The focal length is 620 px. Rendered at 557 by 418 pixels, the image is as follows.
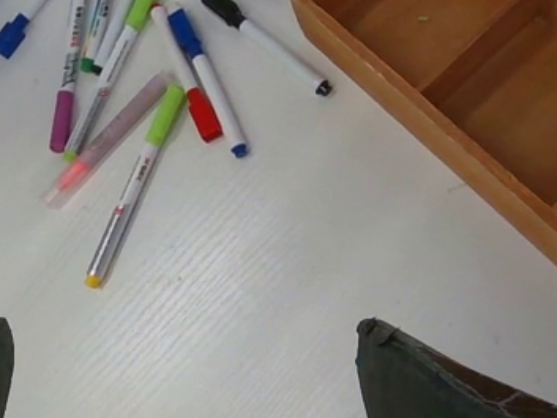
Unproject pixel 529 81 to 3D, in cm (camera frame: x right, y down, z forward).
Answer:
(12.9, -6.6, 35.0)

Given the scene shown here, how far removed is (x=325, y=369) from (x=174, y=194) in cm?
14.1

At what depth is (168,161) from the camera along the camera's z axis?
391mm

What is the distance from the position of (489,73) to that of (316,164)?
10.2 cm

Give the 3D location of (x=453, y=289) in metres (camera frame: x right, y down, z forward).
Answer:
(0.091, 0.043, 0.338)

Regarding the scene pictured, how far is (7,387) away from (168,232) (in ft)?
0.802

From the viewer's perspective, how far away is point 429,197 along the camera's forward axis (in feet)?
1.150

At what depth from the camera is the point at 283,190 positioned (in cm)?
37.0

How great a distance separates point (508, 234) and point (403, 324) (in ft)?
0.232

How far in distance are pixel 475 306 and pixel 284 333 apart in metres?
0.102

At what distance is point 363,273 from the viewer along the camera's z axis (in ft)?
1.146

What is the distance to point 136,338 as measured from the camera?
371 mm

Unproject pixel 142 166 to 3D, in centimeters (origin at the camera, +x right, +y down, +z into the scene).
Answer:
(-8.6, -2.7, 38.3)

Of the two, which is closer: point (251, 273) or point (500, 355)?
point (500, 355)

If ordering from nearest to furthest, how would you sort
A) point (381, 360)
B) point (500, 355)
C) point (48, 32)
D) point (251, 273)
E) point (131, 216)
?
point (381, 360) → point (500, 355) → point (251, 273) → point (131, 216) → point (48, 32)

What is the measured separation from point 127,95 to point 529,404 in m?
0.358

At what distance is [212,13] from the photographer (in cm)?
40.5

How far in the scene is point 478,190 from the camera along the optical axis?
1.104 ft

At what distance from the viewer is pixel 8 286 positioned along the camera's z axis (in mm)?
400

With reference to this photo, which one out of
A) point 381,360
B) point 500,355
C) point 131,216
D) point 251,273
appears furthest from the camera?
point 131,216

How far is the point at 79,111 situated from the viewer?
0.414 meters

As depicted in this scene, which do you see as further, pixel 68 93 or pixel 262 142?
pixel 68 93

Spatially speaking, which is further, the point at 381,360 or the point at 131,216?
the point at 131,216
